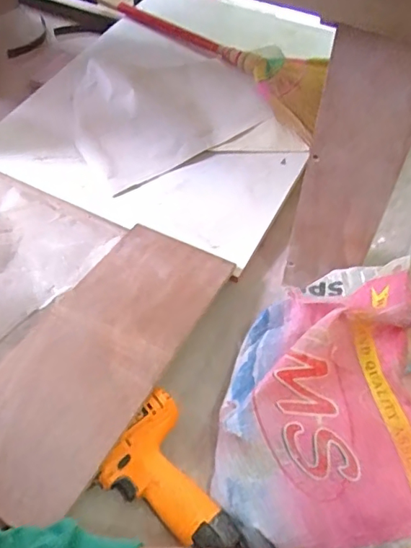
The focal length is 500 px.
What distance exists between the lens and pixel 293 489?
0.56 m

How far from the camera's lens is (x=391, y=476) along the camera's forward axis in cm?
56.3

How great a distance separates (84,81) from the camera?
1004 mm

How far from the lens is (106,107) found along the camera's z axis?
0.97 metres

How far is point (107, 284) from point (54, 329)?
101 mm

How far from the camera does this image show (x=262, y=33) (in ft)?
4.19

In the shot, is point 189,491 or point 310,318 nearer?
point 189,491

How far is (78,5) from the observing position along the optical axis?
1.35m

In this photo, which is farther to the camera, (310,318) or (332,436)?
(310,318)

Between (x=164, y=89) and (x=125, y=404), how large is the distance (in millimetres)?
674

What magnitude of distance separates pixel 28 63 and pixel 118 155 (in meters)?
0.49

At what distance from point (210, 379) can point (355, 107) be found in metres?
0.40

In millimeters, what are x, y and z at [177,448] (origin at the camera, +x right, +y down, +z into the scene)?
(-37, 222, 665)

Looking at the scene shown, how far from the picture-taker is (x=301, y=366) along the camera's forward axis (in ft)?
2.00

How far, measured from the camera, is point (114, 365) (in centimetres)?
65.0

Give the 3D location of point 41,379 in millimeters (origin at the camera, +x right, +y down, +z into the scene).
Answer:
(-201, 128, 622)

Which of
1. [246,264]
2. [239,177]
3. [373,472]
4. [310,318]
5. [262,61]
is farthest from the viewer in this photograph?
[262,61]

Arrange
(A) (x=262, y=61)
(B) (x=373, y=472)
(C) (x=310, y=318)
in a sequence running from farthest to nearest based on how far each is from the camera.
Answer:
1. (A) (x=262, y=61)
2. (C) (x=310, y=318)
3. (B) (x=373, y=472)

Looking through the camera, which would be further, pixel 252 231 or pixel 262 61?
pixel 262 61

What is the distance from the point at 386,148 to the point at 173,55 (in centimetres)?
74.5

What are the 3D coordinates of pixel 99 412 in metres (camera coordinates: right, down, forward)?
(-0.126, 0.162, 0.605)

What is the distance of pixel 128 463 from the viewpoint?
1.961 ft

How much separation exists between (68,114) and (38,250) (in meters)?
0.32
